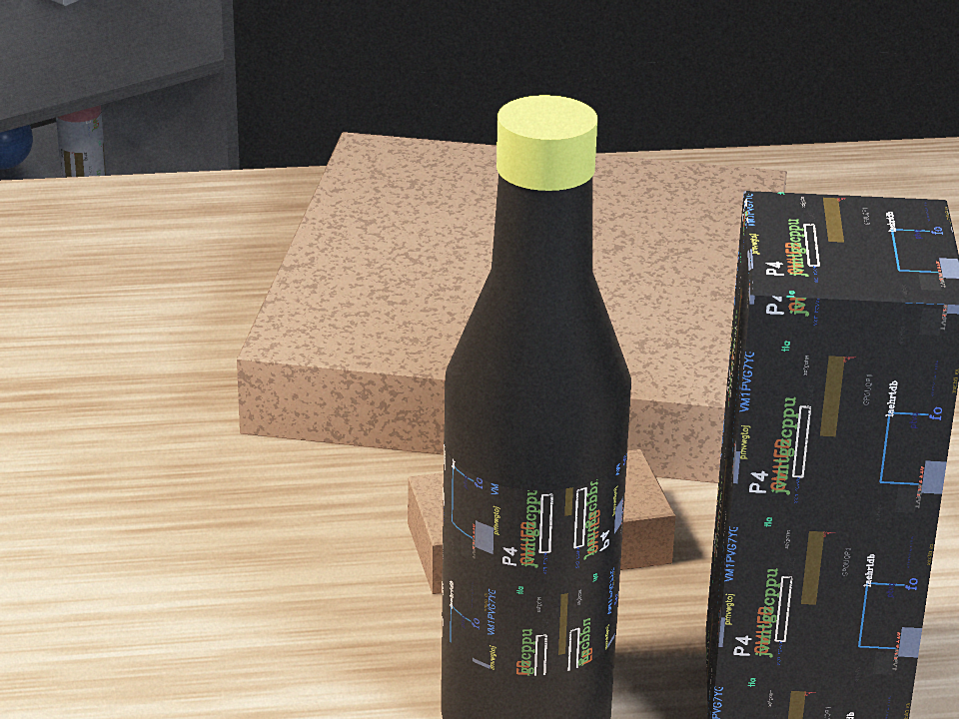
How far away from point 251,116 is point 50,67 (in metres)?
0.387

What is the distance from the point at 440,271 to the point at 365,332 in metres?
0.060

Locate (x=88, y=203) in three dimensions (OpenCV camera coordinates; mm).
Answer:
(-189, -76, 1147)

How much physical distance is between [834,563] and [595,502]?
8.1 centimetres

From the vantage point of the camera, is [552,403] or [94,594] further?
[94,594]

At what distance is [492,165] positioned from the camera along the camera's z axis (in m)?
1.107

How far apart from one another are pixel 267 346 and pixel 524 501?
0.243 metres

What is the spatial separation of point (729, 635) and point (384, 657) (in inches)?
5.42

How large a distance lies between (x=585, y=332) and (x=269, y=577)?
21.7 centimetres

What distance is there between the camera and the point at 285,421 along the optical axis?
3.188 ft

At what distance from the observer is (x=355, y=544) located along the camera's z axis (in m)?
0.916

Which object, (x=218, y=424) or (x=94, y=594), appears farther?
(x=218, y=424)

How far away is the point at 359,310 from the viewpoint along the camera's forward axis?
99.2 cm

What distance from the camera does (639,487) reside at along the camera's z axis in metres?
0.910

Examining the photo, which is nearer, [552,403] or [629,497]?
[552,403]

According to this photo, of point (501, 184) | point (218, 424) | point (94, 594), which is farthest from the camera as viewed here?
point (218, 424)

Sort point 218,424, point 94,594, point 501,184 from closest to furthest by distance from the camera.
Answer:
point 501,184
point 94,594
point 218,424

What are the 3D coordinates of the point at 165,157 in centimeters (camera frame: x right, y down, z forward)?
(-34.1, -21.9, 257.4)

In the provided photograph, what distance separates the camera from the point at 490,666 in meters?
0.790

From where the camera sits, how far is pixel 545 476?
0.746 meters

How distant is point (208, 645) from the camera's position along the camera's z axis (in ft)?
2.828

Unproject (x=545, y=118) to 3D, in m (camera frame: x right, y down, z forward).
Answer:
(0.020, -0.072, 0.712)

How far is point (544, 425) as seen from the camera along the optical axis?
73.6cm
